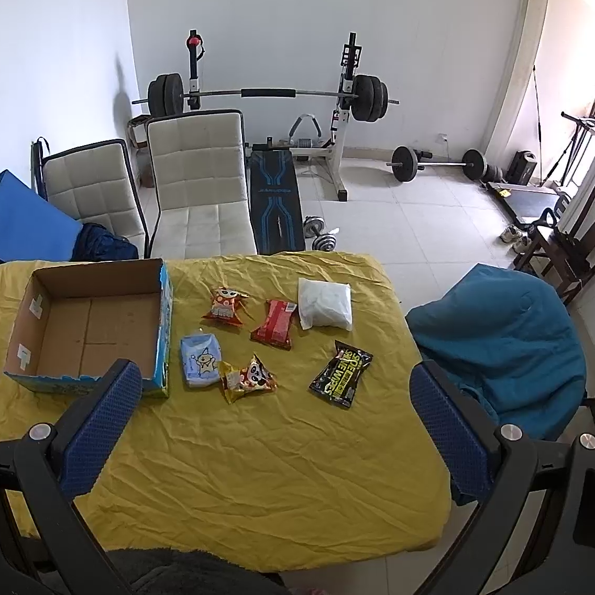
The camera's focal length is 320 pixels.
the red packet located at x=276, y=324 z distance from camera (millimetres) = 620
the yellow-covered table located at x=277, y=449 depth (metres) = 0.486
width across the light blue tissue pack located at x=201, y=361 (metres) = 0.074
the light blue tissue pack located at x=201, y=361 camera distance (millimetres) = 565
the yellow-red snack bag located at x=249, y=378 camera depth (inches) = 21.6
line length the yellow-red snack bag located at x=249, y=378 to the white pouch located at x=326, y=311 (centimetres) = 19.6
